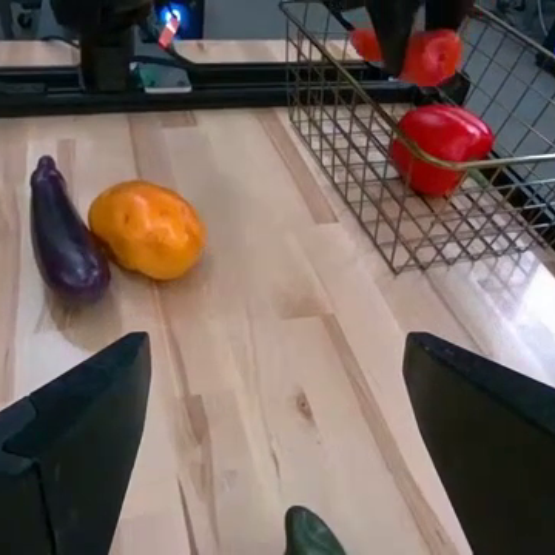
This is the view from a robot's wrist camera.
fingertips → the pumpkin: 25.0 centimeters.
